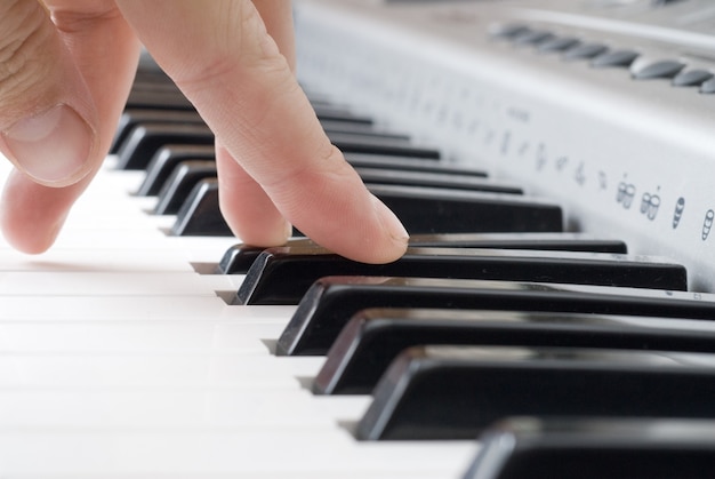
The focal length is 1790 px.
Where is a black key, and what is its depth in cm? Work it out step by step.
Pixel: (457, 264)
Endpoints: (248, 271), (683, 268)
Size in the image = sqrt((683 - 248)^2 + (271 - 268)^2) = 435 px
True size ≈ 8.4 cm
Distance from the camera = focal length * true size / size in the image = 1790 * 8.4 / 435 = 34.6 cm
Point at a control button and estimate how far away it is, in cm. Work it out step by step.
Pixel: (659, 70)
Endpoints: (633, 76), (684, 64)
Size in the image = sqrt((684 - 633)^2 + (76 - 64)^2) = 52 px
True size ≈ 1.2 cm
Distance from the camera = focal length * true size / size in the image = 1790 * 1.2 / 52 = 41.3 cm
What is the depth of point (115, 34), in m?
0.405
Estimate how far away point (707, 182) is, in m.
0.348
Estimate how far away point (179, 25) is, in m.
0.317
